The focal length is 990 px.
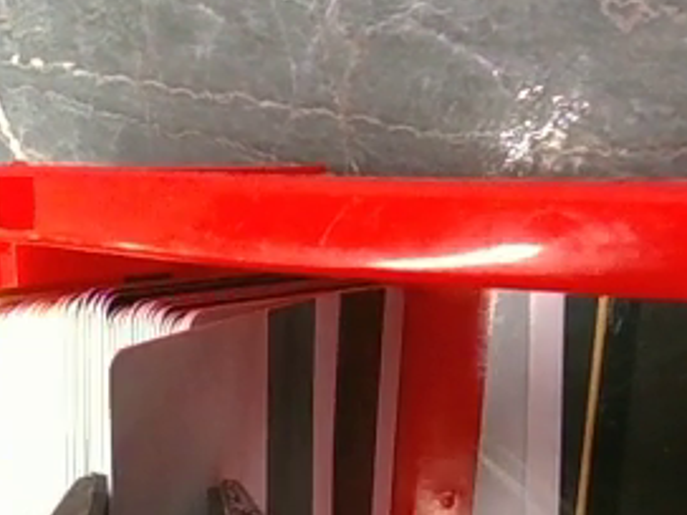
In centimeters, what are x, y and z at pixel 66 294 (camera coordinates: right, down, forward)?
(-4.1, 0.5, 14.3)

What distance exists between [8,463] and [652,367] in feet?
0.33

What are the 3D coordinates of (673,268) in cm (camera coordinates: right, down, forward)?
(2.7, 0.1, 8.8)

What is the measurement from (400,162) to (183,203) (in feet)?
0.26

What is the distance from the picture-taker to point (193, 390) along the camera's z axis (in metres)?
0.13

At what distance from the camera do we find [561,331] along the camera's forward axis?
0.531ft

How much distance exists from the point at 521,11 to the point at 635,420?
0.07 m

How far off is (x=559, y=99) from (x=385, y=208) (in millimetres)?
81

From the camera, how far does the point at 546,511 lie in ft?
0.54

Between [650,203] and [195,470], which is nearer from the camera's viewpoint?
[650,203]

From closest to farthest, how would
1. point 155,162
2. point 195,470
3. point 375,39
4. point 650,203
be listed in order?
point 650,203
point 195,470
point 375,39
point 155,162

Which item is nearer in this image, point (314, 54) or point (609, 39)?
point (609, 39)

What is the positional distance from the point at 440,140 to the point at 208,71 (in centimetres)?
5.2

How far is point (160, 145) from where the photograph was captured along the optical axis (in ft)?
0.70

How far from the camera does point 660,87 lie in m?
0.17

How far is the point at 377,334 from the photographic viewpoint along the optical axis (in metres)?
0.17

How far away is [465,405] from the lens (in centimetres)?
17.0

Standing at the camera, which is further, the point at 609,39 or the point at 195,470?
the point at 609,39

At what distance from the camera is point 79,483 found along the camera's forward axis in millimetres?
135

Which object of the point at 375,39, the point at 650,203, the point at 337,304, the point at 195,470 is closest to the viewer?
the point at 650,203

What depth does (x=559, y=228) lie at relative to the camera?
9.4 centimetres

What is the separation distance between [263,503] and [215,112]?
0.298ft

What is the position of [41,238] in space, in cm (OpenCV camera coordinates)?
(-3.9, -0.3, 12.5)
